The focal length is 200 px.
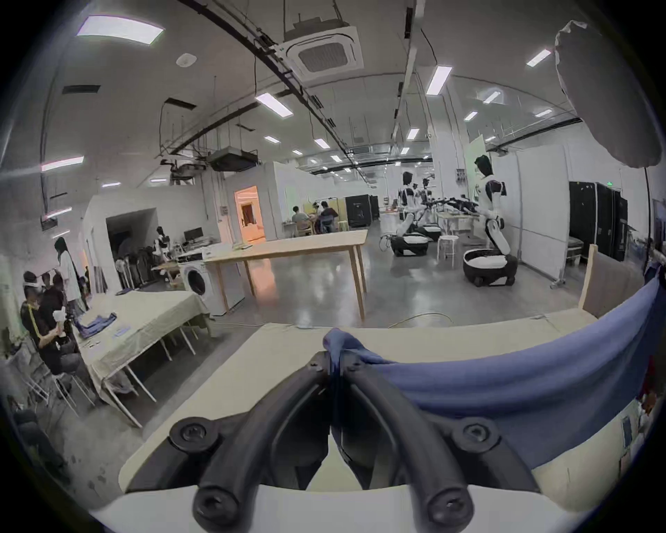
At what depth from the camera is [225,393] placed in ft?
1.954

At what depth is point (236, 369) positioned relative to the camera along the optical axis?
0.739 m

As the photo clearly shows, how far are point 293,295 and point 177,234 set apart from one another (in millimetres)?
5598

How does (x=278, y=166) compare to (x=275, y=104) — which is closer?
(x=275, y=104)

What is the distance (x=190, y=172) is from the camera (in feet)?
17.501

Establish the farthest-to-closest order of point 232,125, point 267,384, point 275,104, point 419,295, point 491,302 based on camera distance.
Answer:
point 232,125 → point 275,104 → point 419,295 → point 491,302 → point 267,384

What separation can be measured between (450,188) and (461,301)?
4.193 meters

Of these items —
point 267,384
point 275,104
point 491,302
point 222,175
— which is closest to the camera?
point 267,384

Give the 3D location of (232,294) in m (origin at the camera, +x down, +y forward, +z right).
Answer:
(0.363, 2.356, -1.317)

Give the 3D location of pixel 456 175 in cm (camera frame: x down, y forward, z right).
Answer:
(-250.9, 435.4, 336.7)

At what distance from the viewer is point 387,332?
0.876m

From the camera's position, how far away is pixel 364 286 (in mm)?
2364

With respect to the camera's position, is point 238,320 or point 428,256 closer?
point 238,320

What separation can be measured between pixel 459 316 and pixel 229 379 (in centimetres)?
181.2

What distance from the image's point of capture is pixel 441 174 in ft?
14.938

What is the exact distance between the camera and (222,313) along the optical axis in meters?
2.201

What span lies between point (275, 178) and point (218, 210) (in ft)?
8.150

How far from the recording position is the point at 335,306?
2171 mm

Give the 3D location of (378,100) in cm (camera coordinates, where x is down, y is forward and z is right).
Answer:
(-560.1, 497.5, 152.3)

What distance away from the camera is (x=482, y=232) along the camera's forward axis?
138.87 inches

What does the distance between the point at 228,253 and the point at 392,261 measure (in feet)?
8.683

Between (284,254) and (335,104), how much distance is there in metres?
6.586

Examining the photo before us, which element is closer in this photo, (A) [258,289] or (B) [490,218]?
(B) [490,218]
